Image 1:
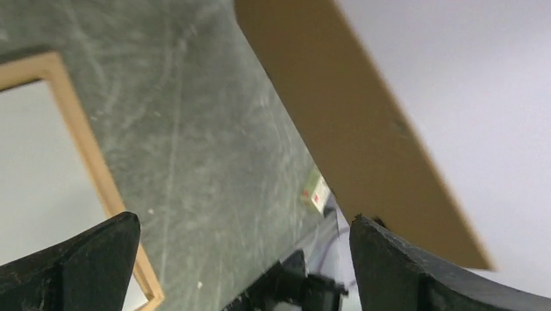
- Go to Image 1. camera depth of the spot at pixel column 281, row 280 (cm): 74.3
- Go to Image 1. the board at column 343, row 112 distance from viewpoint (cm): 34.4
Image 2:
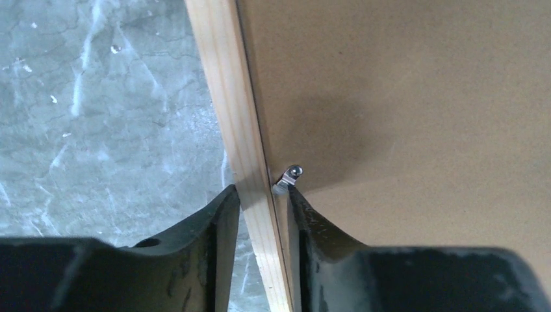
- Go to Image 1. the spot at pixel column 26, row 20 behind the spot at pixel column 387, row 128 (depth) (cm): 8.2
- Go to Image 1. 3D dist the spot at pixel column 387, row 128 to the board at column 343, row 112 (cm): 6.5
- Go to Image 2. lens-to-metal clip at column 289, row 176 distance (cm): 14.2
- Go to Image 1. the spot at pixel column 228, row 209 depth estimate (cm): 63.7
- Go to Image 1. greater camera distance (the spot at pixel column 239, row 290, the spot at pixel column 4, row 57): spot at pixel column 239, row 290
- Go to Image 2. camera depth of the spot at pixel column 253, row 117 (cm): 11.8
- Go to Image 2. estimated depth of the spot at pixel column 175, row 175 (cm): 16.2
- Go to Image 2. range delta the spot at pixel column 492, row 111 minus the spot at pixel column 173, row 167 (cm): -4.0
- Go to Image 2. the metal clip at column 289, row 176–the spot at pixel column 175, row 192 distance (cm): 7.5
